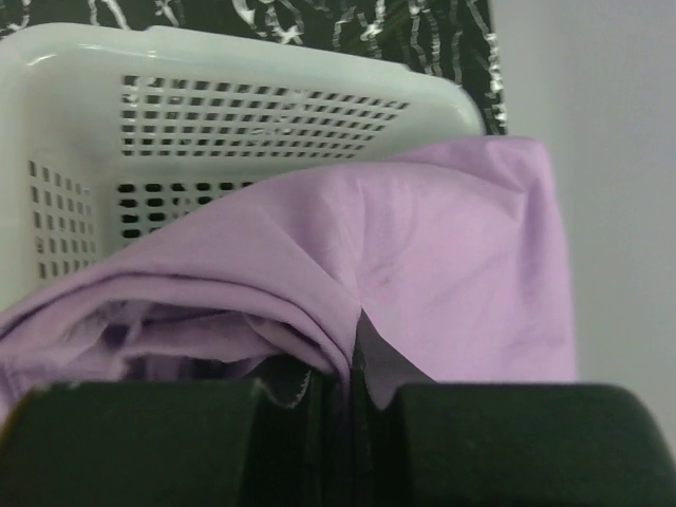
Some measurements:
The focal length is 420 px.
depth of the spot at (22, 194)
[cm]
15.3

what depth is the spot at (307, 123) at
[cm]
26.1

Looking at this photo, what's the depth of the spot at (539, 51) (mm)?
430

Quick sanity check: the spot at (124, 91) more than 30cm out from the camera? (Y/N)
N

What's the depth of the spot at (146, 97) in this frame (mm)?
198

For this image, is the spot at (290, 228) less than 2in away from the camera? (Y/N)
N

